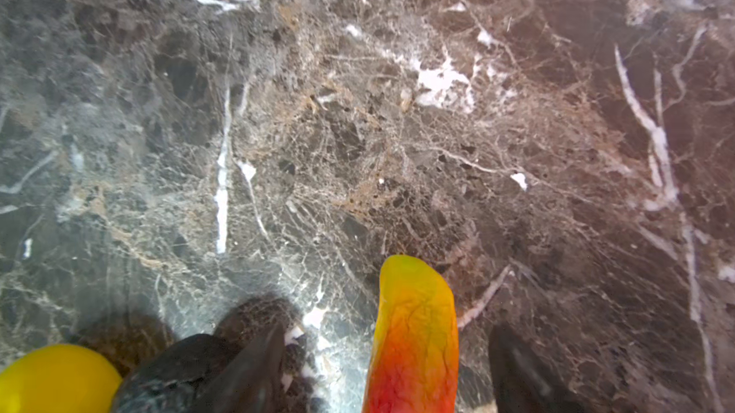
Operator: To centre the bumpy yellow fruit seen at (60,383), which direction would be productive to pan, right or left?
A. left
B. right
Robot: A
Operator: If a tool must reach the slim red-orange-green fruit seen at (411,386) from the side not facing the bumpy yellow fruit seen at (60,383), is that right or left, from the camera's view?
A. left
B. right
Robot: B
